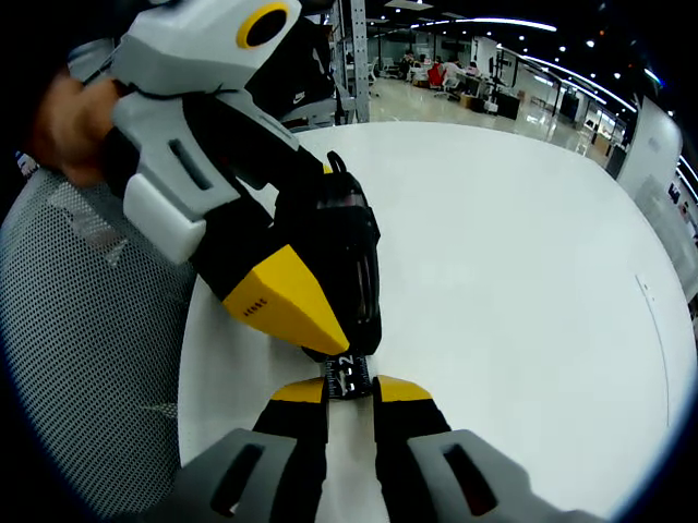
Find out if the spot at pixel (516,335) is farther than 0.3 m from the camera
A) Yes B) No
B
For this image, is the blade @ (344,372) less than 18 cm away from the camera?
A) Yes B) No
A
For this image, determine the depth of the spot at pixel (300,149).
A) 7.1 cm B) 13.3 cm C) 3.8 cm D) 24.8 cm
B
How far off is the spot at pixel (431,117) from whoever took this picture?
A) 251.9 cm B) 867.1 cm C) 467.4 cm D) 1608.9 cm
A
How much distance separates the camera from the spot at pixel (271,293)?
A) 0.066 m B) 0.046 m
A
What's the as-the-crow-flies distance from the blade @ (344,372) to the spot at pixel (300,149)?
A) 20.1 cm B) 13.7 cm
B
